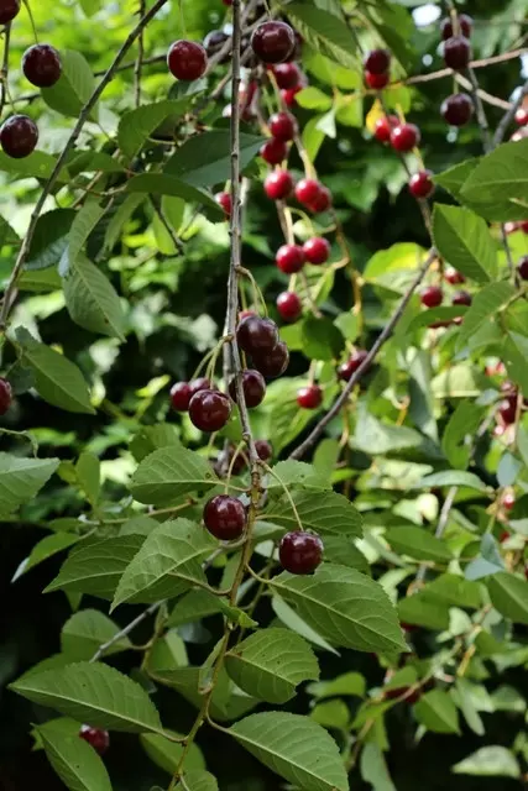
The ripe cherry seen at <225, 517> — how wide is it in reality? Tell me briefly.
1.8 centimetres wide.
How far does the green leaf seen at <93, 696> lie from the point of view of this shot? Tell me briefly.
Somewhere near 76.2 centimetres.
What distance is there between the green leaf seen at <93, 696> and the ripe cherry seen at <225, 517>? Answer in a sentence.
My estimate is 10.2 centimetres.
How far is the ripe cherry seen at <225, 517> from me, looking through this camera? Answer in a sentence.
Its depth is about 74.2 centimetres.
